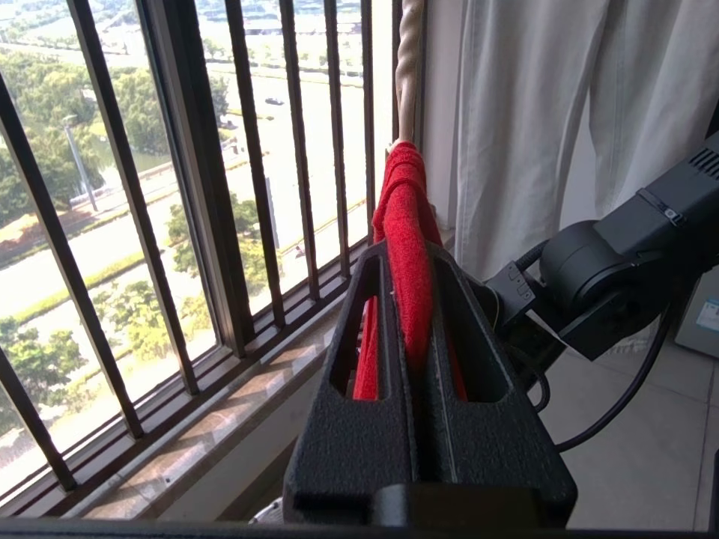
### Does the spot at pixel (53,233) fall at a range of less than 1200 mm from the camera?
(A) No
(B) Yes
B

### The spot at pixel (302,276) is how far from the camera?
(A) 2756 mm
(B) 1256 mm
B

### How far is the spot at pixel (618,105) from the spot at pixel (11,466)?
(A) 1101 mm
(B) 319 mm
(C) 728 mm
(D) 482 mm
A

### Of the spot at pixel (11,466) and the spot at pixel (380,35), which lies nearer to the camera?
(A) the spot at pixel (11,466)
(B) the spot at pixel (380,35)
A

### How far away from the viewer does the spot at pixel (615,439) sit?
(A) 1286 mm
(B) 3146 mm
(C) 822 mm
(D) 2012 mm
A

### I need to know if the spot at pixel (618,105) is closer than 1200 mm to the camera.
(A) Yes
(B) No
A

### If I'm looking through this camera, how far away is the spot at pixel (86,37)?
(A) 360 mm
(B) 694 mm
B

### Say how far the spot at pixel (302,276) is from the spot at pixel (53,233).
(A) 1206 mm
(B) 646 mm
B

